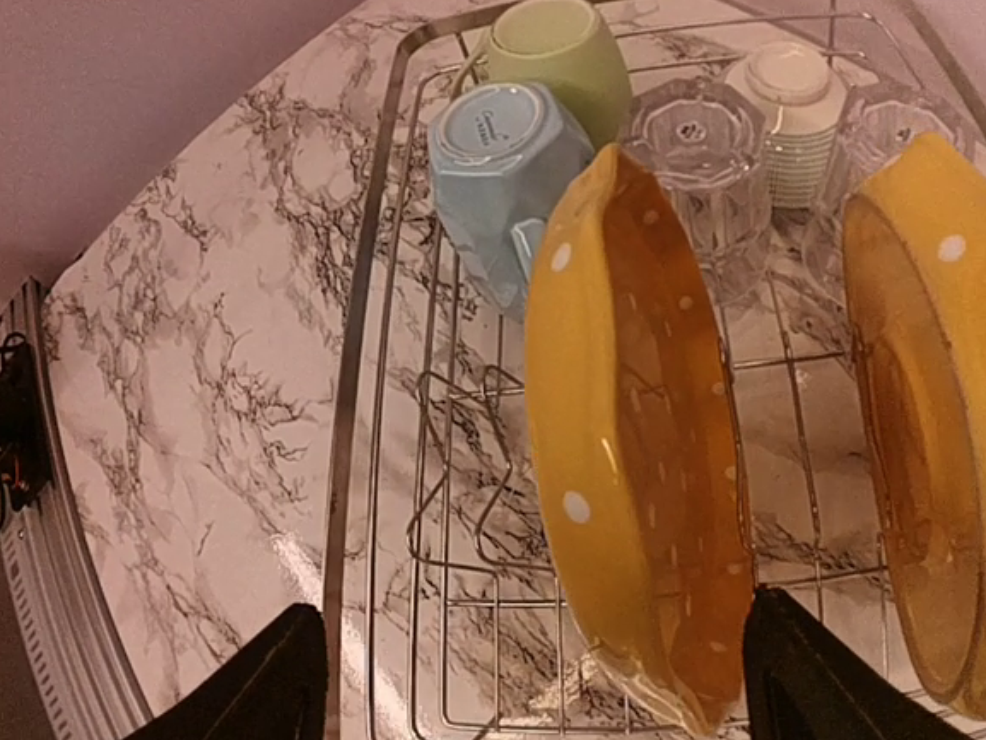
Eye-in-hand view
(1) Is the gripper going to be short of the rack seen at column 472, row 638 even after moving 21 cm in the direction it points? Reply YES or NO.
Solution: NO.
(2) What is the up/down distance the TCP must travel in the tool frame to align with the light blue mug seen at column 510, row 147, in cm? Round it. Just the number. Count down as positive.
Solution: -6
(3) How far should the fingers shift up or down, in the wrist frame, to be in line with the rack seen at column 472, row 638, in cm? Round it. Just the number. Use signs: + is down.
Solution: 17
